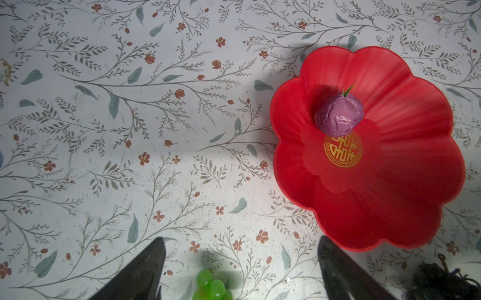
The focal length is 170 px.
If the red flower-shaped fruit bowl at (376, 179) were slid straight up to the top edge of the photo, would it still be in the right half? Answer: yes
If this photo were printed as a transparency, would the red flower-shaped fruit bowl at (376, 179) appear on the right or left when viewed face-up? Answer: right
